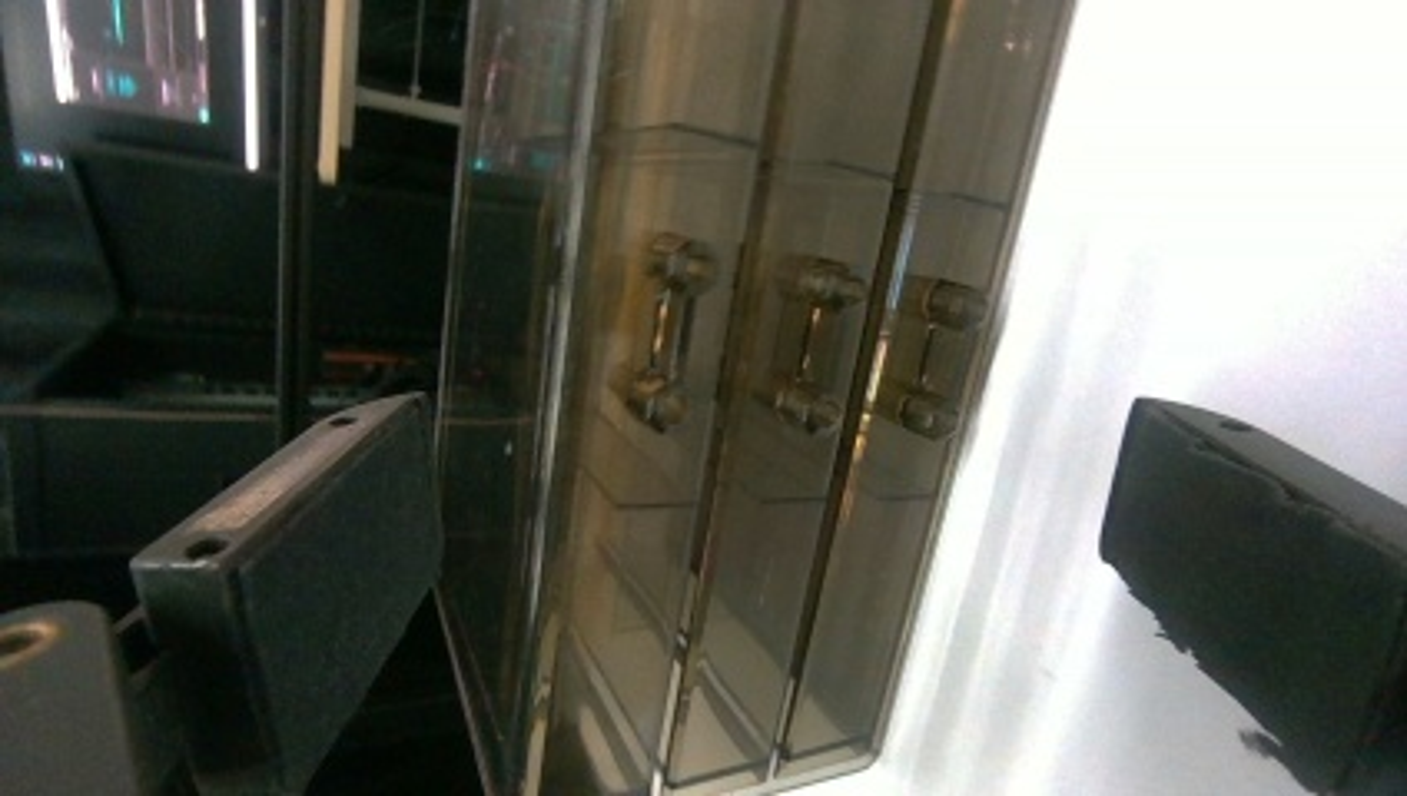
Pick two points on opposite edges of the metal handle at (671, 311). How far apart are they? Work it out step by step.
Physical size ≈ 3.6 cm
Edge pixels: (647, 426), (687, 241)
Apparent size = sqrt((687 - 647)^2 + (426 - 241)^2) = 189 px
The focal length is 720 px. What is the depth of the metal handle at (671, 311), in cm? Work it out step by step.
Depth = focal length * physical size / apparent size = 720 * 3.6 / 189 = 13.7 cm
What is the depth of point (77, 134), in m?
1.295
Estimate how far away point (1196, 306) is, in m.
0.133
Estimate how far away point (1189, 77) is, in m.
0.134
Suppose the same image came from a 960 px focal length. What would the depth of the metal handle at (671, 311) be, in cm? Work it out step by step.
Depth = focal length * physical size / apparent size = 960 * 3.6 / 189 = 18.3 cm
